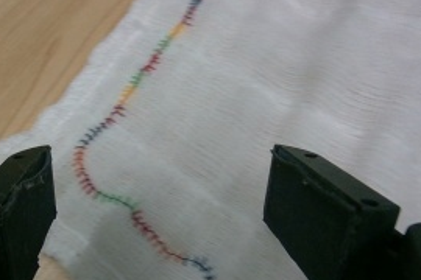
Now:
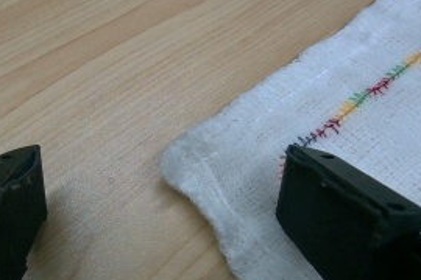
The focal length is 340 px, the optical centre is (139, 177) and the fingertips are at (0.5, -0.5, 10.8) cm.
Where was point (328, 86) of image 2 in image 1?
[113, 77]
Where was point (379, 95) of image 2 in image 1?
[152, 71]
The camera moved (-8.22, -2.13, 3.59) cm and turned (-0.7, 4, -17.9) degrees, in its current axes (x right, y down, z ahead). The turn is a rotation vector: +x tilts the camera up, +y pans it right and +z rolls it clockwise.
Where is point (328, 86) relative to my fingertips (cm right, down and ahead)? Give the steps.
Match in image 1: (113, 77)
Lens distortion: small
Corrected for the turn = (113, 77) rotated by (0.7, -4, 17.9) degrees = (122, 65)
Parallax in x = 122 - 328 = -206 px
Pixels from centre = 122 - 139 = -17 px
Depth = (focal length · move right - pixels from centre · move ahead) / parallax = (340 · (-8.22) - (-17) · 3.59) / (-206) = (-2794.8 - (-61.03)) / (-206) = -2733.77 / (-206) = 13.3 cm
Right of the camera = (x - centre x) · depth / focal length = (328 - 139) · 13.3 / 340 = 7.4 cm
Down from the camera = (y - centre y) · depth / focal length = (86 - 177) · 13.3 / 340 = -3.6 cm
Offset = (right, down, depth) - fingertips = (7.4, -3.6, 13.3) - (0.5, -0.5, 10.8) = (6.9, -3.1, 2.5) cm
Is that point where the fingertips would close? no
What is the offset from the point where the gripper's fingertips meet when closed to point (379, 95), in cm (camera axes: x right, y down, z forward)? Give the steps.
Match in image 1: (152, 71)
Lens distortion: small
Corrected for the turn = (152, 71) rotated by (0.7, -4, 17.9) degrees = (161, 72)
Parallax in x = 161 - 379 = -218 px
Pixels from centre = 161 - 139 = 22 px
Depth = (focal length · move right - pixels from centre · move ahead) / parallax = (340 · (-8.22) - 22 · 3.59) / (-218) = (-2794.8 - 78.98) / (-218) = -2873.78 / (-218) = 13.2 cm
Right of the camera ≈ 9.5 cm
Down from the camera ≈ -3.2 cm
Offset = (right, down, depth) - fingertips = (9.5, -3.2, 13.2) - (0.5, -0.5, 10.8) = (9.0, -2.7, 2.4) cm
Is that point where the fingertips would close? no
